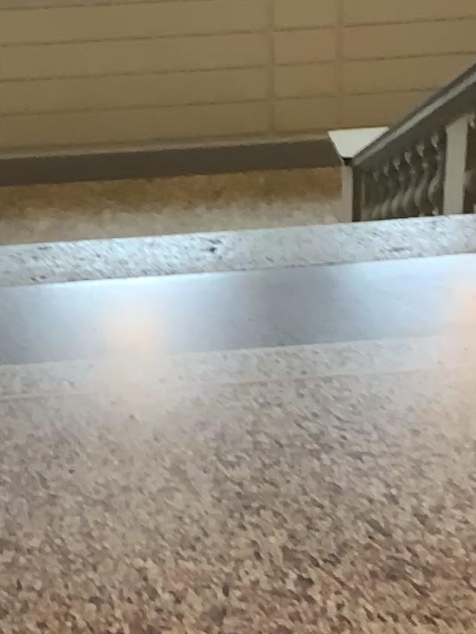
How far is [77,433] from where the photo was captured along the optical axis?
2.92 m

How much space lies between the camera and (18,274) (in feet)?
12.6

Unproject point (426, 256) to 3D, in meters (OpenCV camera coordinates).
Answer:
(0.57, -0.19, 3.86)

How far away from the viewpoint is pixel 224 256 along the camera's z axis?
3.93 meters

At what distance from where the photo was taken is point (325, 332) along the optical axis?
339cm

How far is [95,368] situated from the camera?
3.22 meters

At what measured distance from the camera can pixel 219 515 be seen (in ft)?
8.50

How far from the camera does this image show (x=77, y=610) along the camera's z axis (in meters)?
2.31

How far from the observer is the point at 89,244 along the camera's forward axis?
13.3ft

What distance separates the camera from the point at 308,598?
2.34 meters
